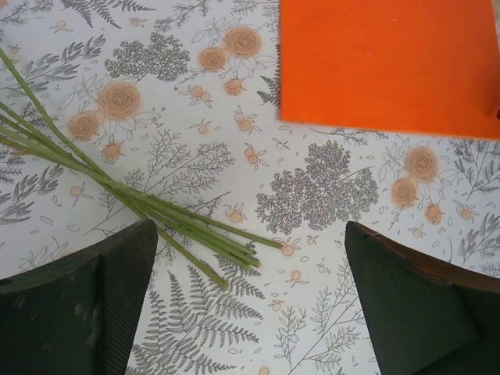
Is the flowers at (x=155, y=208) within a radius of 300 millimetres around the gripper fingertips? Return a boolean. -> True
